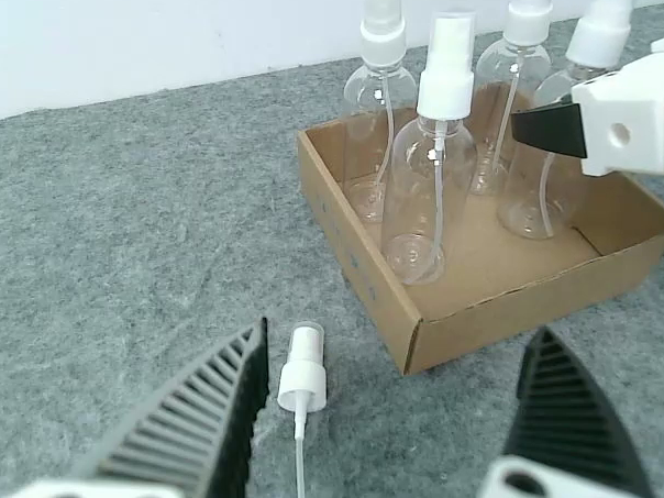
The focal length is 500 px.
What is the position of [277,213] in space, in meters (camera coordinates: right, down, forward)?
(-0.032, -0.021, 0.294)

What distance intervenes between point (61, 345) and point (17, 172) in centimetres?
14.7

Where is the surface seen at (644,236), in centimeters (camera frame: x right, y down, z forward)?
(14.8, -0.6, 23.8)

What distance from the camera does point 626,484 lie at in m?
0.070

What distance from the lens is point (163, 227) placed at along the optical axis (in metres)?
0.290

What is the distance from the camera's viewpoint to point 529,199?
0.884 feet

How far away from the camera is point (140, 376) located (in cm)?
23.4

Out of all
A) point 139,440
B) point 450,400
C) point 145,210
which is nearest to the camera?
point 139,440

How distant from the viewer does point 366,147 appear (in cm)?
28.0

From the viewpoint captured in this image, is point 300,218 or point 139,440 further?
point 300,218

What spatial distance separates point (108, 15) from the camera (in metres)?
0.370

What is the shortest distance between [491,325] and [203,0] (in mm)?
318

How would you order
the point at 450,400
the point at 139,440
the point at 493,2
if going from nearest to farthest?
the point at 139,440 → the point at 450,400 → the point at 493,2

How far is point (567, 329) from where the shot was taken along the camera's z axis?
0.241 m

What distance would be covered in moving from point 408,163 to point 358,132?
61 millimetres

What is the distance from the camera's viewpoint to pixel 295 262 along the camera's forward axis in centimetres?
27.2

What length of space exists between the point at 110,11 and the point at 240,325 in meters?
0.274

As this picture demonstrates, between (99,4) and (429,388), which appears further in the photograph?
(99,4)

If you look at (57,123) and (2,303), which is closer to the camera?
(2,303)

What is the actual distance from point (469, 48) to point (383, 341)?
0.441ft

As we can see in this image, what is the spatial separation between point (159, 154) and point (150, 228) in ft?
0.217

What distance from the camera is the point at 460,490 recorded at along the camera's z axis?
0.201m

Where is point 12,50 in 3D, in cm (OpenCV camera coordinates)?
(-24.1, -15.0, 37.1)
